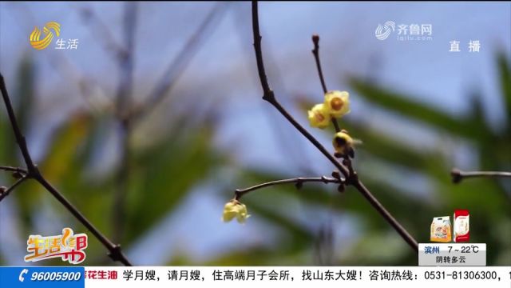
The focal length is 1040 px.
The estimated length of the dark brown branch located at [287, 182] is 0.076 m.
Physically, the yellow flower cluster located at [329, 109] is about 0.034 m in length.
